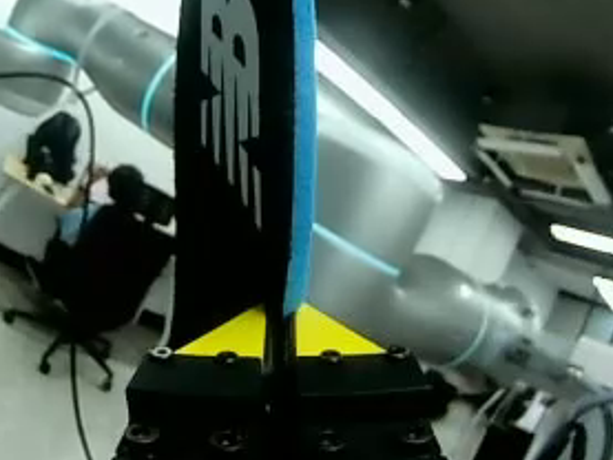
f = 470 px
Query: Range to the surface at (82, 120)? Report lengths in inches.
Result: 111.8 inches
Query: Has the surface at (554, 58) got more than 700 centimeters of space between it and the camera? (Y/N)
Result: N
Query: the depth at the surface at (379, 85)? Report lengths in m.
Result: 3.501 meters
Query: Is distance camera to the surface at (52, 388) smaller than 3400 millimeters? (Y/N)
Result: Y
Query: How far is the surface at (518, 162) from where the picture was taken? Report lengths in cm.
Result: 366.5 centimeters
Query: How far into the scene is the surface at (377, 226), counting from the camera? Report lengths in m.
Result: 0.377 meters
